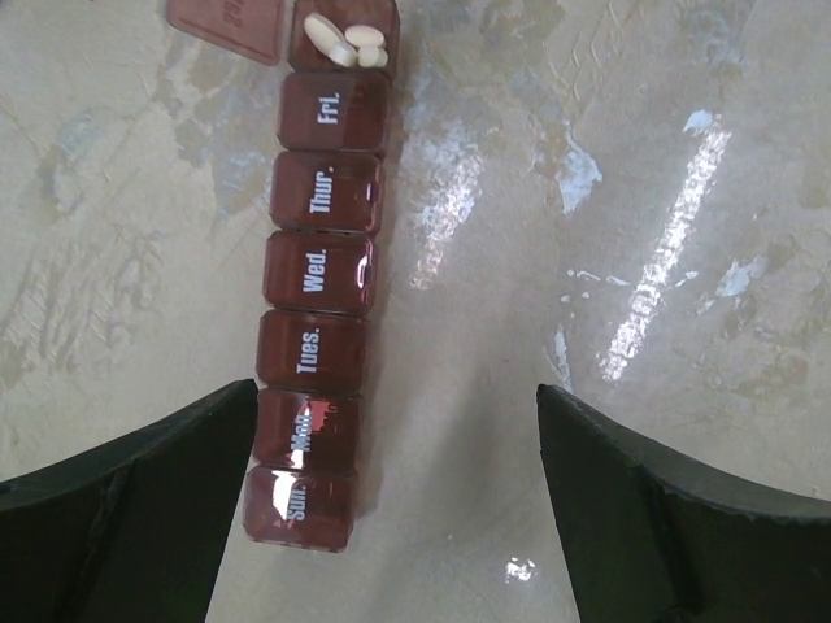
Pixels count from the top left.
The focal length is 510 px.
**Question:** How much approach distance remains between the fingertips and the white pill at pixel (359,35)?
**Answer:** Roughly 11.5 centimetres ahead of the tips.

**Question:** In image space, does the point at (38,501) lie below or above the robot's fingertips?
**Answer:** In the 2D image, the point at (38,501) is below the robot's fingertips.

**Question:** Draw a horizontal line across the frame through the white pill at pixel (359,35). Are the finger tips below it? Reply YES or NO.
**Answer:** YES.

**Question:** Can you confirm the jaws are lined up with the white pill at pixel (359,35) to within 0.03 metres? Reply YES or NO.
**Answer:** NO.

